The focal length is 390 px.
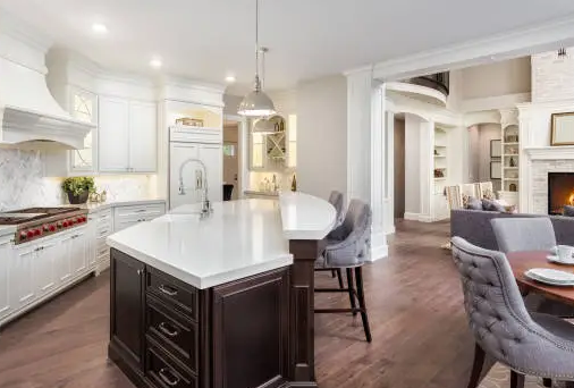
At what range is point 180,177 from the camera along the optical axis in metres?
6.30

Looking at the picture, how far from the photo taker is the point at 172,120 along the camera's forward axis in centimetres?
641

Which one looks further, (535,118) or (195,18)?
(535,118)

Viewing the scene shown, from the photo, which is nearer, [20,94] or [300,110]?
[20,94]

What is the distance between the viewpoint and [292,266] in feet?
7.28

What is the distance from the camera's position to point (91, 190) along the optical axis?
17.2 feet

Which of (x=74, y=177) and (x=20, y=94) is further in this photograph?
(x=74, y=177)

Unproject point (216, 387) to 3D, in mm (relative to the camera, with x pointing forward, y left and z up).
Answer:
(1860, 336, -918)

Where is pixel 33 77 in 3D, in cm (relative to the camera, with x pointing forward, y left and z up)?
(415, 269, 124)

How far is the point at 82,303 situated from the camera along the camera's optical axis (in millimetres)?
4025

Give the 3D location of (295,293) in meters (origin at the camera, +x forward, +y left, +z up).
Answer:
(2.23, -0.05, -0.56)

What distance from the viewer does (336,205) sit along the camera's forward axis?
4.46 metres

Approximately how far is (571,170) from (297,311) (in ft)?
27.3

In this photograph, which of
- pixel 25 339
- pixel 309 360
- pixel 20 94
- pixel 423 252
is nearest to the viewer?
pixel 309 360

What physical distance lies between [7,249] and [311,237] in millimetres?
2805

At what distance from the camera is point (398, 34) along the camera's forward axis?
169 inches

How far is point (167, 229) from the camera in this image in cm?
294

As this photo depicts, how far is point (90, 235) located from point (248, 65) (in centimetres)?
305

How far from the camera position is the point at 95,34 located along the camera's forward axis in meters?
4.20

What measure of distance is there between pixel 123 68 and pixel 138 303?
4.29 metres

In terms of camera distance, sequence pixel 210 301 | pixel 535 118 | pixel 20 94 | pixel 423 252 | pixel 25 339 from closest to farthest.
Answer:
pixel 210 301 → pixel 25 339 → pixel 20 94 → pixel 423 252 → pixel 535 118

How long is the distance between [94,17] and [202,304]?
3.28 m

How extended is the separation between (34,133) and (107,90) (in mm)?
1995
